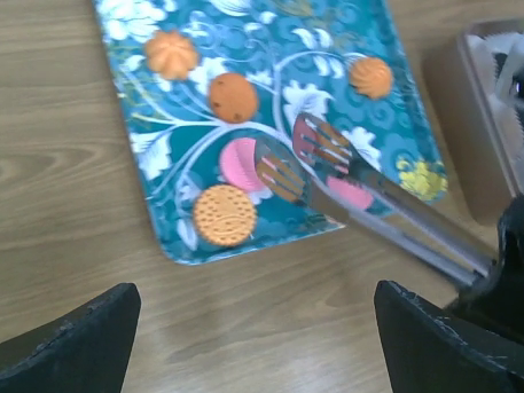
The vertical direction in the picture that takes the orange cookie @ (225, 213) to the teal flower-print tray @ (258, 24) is up.
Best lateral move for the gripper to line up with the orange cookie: left.
